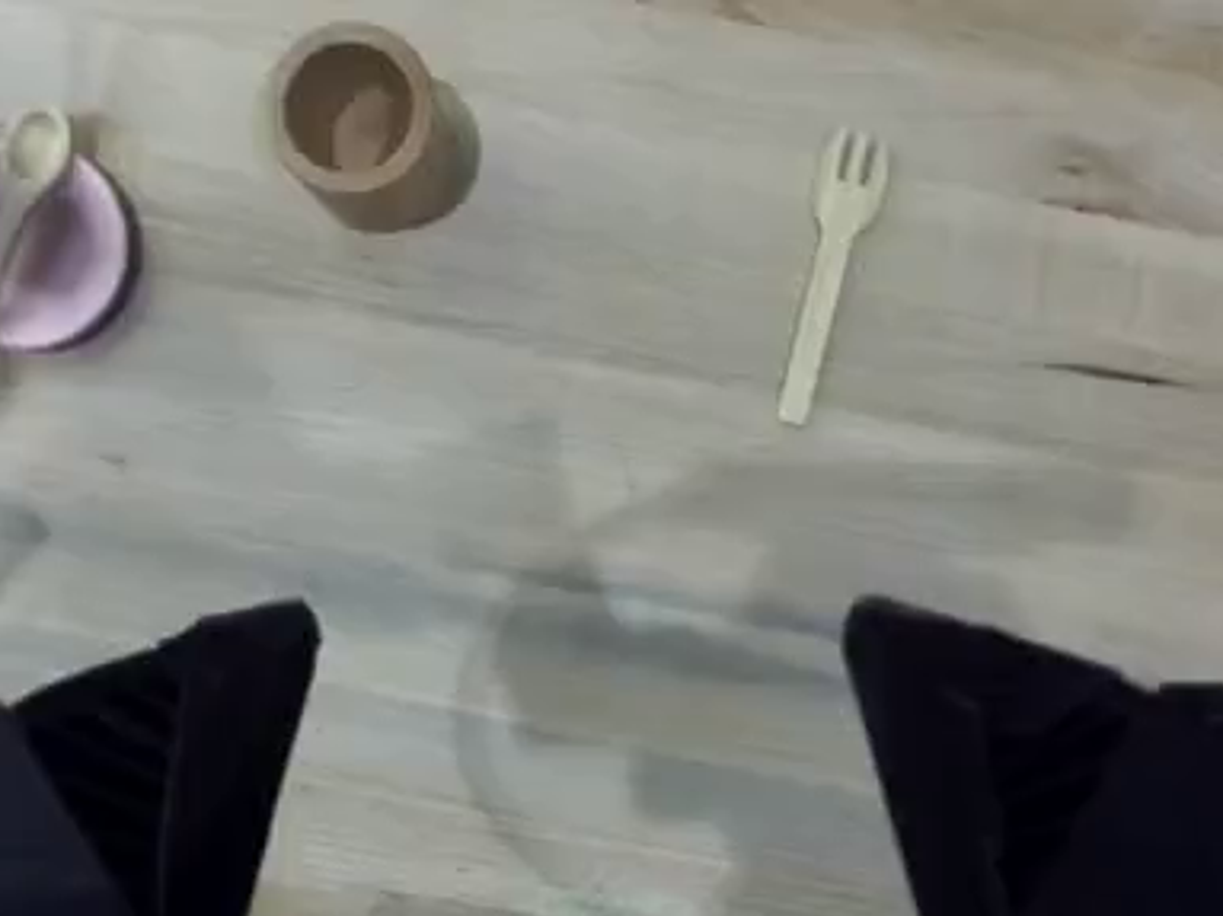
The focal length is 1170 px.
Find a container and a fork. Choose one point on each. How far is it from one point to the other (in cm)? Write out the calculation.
Container: pixel (359, 126), depth ≈ 44.0 cm
Fork: pixel (831, 225), depth ≈ 44.2 cm
Offset in the image plane ≈ 18.2 cm
Depth offset = 44.2 - 44.0 = 0.2 cm
Straight-line distance = sqrt(offset in the image plane^2 + depth offset^2) = sqrt(18.2^2 + 0.2^2) = 18.2 cm
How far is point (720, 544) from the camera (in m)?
0.455
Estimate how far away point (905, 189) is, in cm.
44.5
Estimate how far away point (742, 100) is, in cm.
44.5
